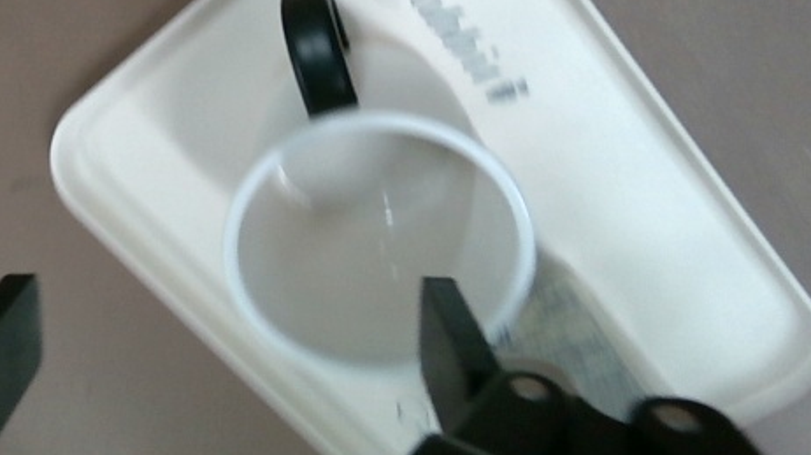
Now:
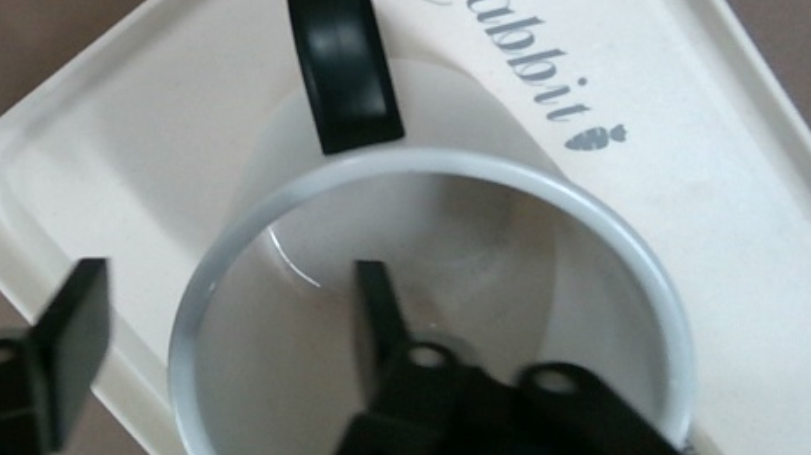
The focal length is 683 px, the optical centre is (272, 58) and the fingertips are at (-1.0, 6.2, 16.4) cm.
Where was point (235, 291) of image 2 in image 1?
[258, 213]
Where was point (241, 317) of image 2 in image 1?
[262, 228]
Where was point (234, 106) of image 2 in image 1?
[248, 81]
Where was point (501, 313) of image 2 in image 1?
[440, 222]
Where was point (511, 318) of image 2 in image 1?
[445, 225]
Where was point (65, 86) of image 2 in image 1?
[125, 76]
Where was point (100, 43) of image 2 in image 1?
[149, 45]
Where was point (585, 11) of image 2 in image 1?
[495, 4]
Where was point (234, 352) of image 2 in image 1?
[259, 252]
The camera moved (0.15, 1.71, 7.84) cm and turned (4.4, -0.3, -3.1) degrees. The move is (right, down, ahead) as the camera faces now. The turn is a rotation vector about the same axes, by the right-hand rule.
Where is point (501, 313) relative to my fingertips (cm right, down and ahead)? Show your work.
Same point in image 1: (440, 222)
Lens distortion: small
With the camera's turn undone = (440, 222) rotated by (-4.4, 0.3, 3.1) degrees = (437, 288)
Parallax in x = 437 - 501 = -64 px
Pixels from centre = 437 - 272 = 165 px
Depth = (focal length * move right - pixels from centre * move ahead) / parallax = (683 * 0.15 - 165 * 7.84) / (-64) = (102.45 - 1293.6) / (-64) = -1191.15 / (-64) = 18.6 cm
Right of the camera = (x - centre x) * depth / focal length = (501 - 272) * 18.6 / 683 = 6.2 cm
Down from the camera = (y - centre y) * depth / focal length = (313 - 58) * 18.6 / 683 = 6.9 cm
From the fingertips = (right, down, depth) - fingertips = (6.2, 6.9, 18.6) - (-1.0, 6.2, 16.4) = (7.2, 0.7, 2.2) cm
Between the fingers? no
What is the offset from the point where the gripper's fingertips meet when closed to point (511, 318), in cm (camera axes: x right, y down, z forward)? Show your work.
Same point in image 1: (445, 225)
Lens distortion: small
With the camera's turn undone = (445, 225) rotated by (-4.4, 0.3, 3.1) degrees = (442, 292)
Parallax in x = 442 - 511 = -69 px
Pixels from centre = 442 - 272 = 170 px
Depth = (focal length * move right - pixels from centre * move ahead) / parallax = (683 * 0.15 - 170 * 7.84) / (-69) = (102.45 - 1332.8) / (-69) = -1230.35 / (-69) = 17.8 cm
Right of the camera = (x - centre x) * depth / focal length = (511 - 272) * 17.8 / 683 = 6.2 cm
Down from the camera = (y - centre y) * depth / focal length = (318 - 58) * 17.8 / 683 = 6.8 cm
From the fingertips = (right, down, depth) - fingertips = (6.2, 6.8, 17.8) - (-1.0, 6.2, 16.4) = (7.2, 0.6, 1.4) cm
Between the fingers? no
